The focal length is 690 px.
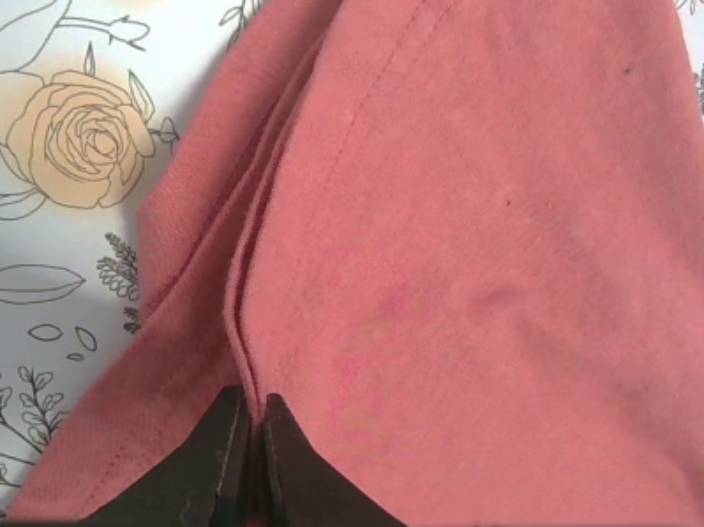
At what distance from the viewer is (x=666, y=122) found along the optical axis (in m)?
0.194

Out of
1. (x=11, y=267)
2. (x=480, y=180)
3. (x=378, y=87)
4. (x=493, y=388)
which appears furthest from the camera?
(x=493, y=388)

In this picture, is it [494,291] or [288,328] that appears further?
[494,291]

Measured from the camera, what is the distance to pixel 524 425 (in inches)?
8.44

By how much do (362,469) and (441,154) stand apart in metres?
0.086

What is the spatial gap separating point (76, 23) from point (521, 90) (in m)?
0.105

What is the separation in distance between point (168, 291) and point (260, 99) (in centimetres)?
4.4

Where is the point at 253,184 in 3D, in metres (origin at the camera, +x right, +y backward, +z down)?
(-0.021, -0.145, -0.016)

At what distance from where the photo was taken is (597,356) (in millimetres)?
210

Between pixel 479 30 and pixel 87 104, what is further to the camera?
pixel 479 30

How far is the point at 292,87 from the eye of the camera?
0.147 metres

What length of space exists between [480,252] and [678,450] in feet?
0.376

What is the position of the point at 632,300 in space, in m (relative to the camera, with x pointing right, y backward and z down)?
(0.078, -0.206, 0.011)

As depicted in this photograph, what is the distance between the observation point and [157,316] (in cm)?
14.2

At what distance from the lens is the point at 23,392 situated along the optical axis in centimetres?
13.8

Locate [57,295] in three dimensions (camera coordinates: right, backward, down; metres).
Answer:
(-0.061, -0.137, 0.006)

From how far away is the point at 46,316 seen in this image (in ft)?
0.449

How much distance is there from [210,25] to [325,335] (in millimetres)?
74

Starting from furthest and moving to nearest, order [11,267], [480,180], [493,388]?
[493,388] > [480,180] > [11,267]

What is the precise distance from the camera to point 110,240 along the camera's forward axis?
0.460 feet

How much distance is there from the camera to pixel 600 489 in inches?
9.52

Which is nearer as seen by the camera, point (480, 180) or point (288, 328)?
point (288, 328)

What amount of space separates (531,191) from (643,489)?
0.423 feet
